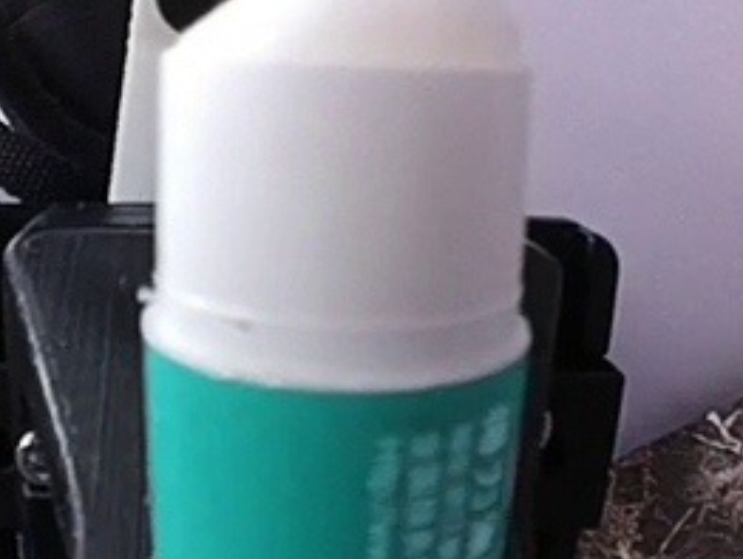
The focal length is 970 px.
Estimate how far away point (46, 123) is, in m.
0.18
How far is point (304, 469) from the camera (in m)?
0.05
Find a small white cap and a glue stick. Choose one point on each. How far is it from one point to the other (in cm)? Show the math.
Small white cap: at (341, 185), depth ≈ 4.7 cm
Glue stick: at (336, 330), depth ≈ 4.9 cm
Gap in the image plane ≈ 0.7 cm
Depth gap = 4.9 − 4.7 = 0.2 cm
Total distance = √(gap in the image plane² + depth gap²) = √(0.7² + 0.2²) = 0.7 cm
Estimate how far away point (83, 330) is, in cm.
10.2
